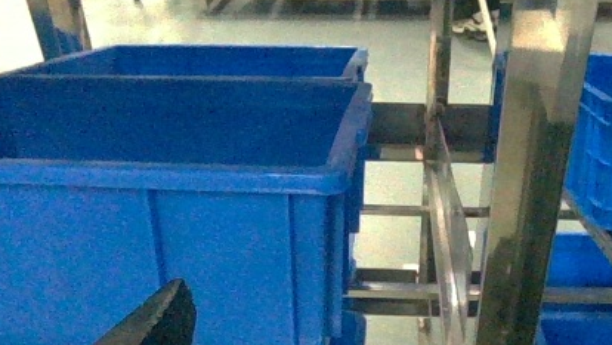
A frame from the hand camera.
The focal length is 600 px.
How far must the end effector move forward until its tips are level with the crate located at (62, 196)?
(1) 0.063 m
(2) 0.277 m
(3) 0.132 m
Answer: (2) 0.277 m
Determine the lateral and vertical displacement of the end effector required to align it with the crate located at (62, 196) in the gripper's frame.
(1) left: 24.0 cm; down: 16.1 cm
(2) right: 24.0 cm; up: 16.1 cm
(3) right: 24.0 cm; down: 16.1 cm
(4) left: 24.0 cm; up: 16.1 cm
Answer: (1) left: 24.0 cm; down: 16.1 cm
